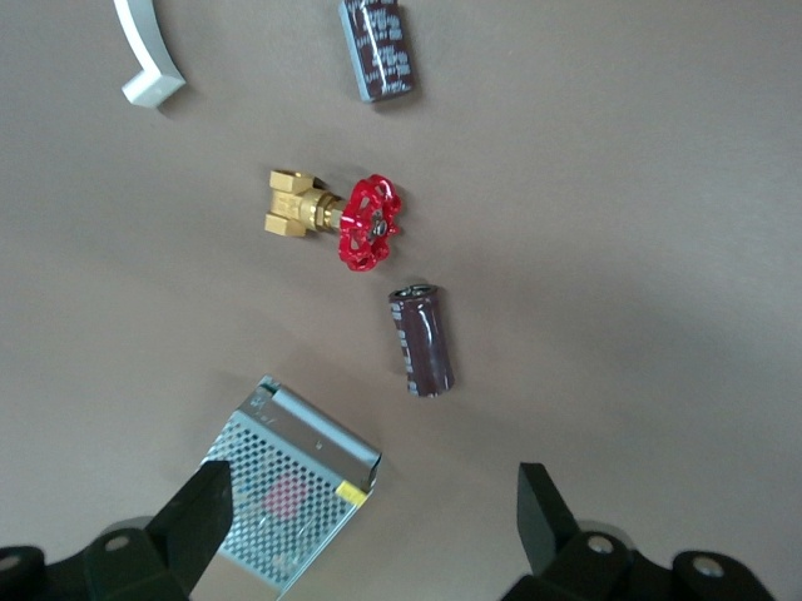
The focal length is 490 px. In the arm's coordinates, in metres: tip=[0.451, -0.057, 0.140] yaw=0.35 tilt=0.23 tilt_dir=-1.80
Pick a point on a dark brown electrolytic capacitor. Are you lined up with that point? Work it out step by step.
Dark brown electrolytic capacitor: pixel (420, 339)
Spot straight below the gripper: (414, 352)
Offset right in the image ≈ 0.004 m
Offset up in the image ≈ 0.008 m
Image right, in the arm's axes = (cos(yaw), sin(yaw)) = (cos(0.35), sin(0.35)) = (0.939, 0.343)
Image up, in the arm's axes = (-sin(yaw), cos(yaw)) = (-0.343, 0.939)
Move = offset right × image right + offset up × image up = 0.004 × (0.939, 0.343) + 0.008 × (-0.343, 0.939) = (0.001, 0.009) m
New position = tip + move = (0.451, -0.057) + (0.001, 0.009) = (0.452, -0.048) m
Distance to move = √(0.001² + 0.009²) = 0.009 m
Lined up (within 0.02 m)? 0.009 < 0.02, so yes
